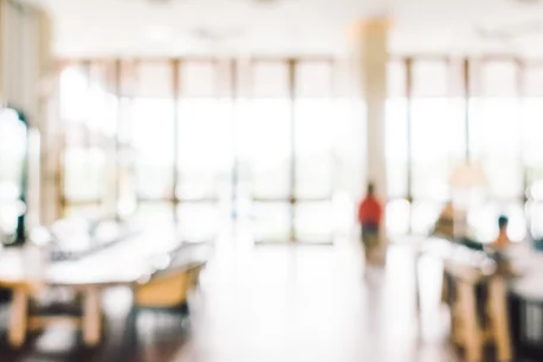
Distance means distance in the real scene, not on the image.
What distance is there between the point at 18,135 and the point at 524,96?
1072cm

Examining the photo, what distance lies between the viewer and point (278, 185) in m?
13.2

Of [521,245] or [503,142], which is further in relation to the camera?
[503,142]

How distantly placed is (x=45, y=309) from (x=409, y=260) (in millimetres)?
6882

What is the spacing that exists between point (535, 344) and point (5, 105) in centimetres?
759

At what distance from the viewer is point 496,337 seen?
483 centimetres

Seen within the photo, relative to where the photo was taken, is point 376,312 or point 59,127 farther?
point 59,127

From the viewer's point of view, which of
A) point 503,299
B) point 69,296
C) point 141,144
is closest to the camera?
point 503,299

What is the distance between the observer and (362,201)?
29.6 feet

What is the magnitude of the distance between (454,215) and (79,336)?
5034 mm

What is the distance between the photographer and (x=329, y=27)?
10699mm

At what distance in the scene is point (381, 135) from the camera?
36.4ft

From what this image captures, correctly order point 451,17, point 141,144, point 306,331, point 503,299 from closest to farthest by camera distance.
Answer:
1. point 503,299
2. point 306,331
3. point 451,17
4. point 141,144

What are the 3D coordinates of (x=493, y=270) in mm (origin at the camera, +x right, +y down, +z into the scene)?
(1700, 684, 4483)

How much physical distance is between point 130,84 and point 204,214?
3398mm

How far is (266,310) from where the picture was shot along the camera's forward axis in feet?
21.1

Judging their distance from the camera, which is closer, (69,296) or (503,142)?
(69,296)

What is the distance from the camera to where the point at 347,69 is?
12.8m

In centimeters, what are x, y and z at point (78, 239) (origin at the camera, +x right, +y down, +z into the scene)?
(-234, 71, 689)

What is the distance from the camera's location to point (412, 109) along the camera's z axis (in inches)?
513

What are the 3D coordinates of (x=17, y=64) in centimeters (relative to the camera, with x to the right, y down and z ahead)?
(-412, -189, 917)

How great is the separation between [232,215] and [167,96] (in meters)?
3.13

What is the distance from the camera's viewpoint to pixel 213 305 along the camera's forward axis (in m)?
6.65
